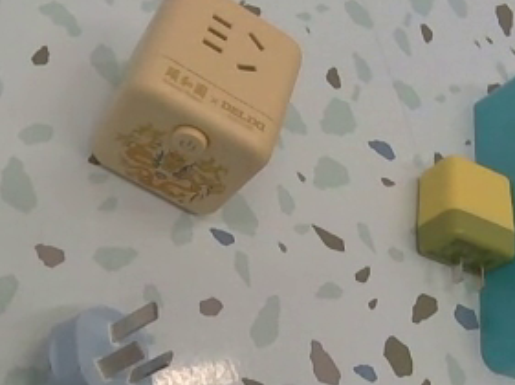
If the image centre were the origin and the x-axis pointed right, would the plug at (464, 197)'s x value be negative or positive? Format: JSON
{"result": "positive"}

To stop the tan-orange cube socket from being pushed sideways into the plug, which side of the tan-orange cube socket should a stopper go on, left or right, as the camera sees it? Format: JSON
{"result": "right"}

